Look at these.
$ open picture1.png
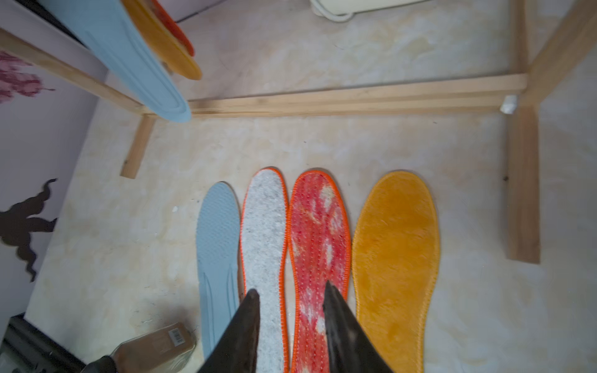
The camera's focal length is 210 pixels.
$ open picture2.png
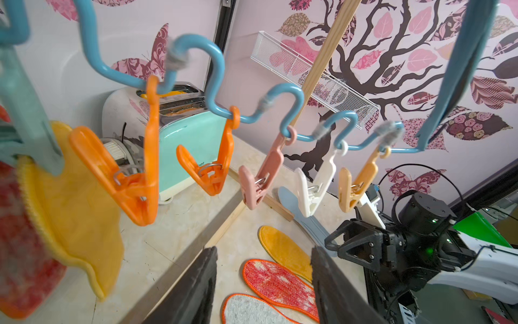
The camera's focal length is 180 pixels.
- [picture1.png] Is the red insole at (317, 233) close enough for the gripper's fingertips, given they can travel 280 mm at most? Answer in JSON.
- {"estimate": true}
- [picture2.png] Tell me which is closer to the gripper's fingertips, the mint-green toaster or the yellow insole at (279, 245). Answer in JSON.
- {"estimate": "mint-green toaster"}
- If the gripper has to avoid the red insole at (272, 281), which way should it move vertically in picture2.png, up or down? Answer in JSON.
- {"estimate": "up"}
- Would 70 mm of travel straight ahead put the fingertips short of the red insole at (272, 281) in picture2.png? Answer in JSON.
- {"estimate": true}
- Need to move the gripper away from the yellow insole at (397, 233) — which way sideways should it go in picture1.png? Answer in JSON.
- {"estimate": "left"}
